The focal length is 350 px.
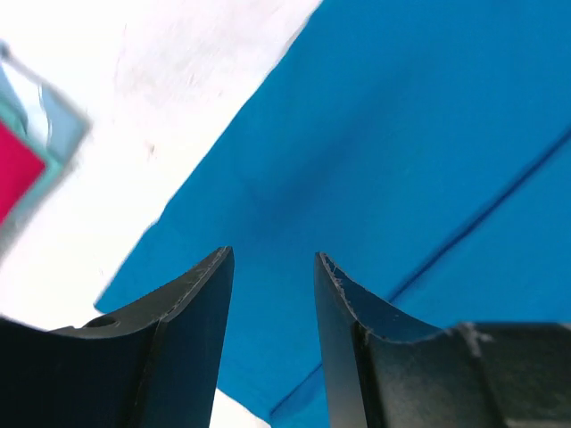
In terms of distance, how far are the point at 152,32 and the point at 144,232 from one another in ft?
0.481

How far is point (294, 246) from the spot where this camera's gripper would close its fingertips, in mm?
127

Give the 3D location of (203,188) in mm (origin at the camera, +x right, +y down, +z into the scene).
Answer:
(-61, -22, 267)

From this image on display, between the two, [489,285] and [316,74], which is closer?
[316,74]

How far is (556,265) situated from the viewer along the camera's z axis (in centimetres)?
28.4

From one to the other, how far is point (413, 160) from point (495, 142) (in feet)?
0.214

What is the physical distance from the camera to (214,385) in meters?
0.120

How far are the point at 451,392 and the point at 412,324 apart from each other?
4.3cm

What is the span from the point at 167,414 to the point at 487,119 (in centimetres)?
28.7

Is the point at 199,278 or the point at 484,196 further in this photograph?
the point at 484,196

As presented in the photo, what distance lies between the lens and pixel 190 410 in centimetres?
9.1

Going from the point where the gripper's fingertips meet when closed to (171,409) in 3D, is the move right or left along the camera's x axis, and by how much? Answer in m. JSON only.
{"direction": "left", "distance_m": 0.020}

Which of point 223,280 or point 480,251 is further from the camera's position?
point 480,251

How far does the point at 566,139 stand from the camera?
0.884 ft

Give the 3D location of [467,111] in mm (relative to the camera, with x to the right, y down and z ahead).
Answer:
(139, -81, 264)

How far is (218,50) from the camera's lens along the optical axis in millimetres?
253

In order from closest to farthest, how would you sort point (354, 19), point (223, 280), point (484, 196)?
point (223, 280), point (354, 19), point (484, 196)

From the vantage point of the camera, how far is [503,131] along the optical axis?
267 millimetres

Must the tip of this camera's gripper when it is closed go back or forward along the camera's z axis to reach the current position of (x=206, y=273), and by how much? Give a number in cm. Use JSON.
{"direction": "back", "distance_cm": 3.8}

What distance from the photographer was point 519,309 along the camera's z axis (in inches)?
11.35

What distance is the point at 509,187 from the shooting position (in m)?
0.273

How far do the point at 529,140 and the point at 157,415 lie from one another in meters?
0.309

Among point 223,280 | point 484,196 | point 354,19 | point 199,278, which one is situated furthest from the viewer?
point 484,196

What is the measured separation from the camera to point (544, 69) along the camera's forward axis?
10.29 inches

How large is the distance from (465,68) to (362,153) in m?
0.099

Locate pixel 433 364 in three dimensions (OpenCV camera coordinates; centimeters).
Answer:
(1.7, 1.6, 3.9)

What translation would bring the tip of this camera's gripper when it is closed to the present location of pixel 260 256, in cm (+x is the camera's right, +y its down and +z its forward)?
(-1.3, 1.3, 12.6)
